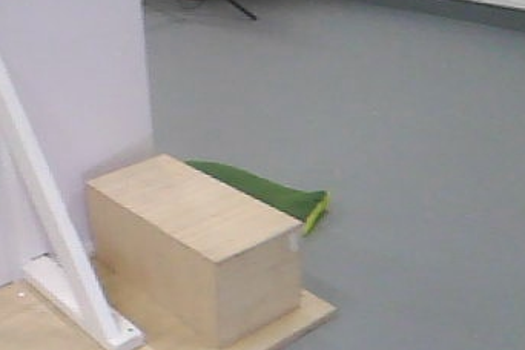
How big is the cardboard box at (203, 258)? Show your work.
Physical size ≈ 53.3 cm
Edges: (88, 200), (296, 305)
Size in the image = sqrt((296 - 88)^2 + (305 - 200)^2) = 233 px
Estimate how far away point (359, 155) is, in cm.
234.0
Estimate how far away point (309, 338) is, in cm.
155.7
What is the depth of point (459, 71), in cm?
298.5
